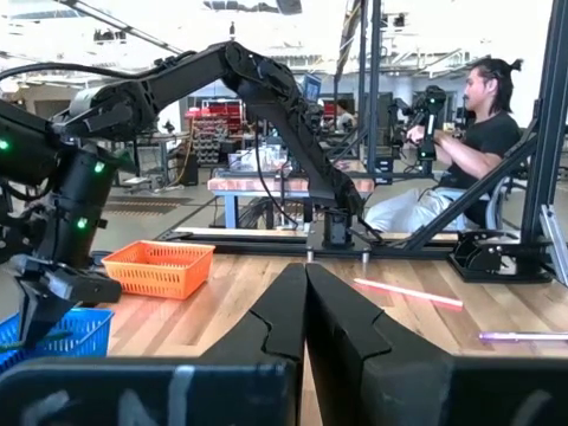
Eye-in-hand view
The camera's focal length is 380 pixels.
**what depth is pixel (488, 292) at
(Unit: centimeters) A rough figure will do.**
61 cm

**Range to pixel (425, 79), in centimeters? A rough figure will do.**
421 cm

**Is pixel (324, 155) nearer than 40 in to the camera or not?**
Yes

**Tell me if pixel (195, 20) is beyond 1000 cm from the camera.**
No

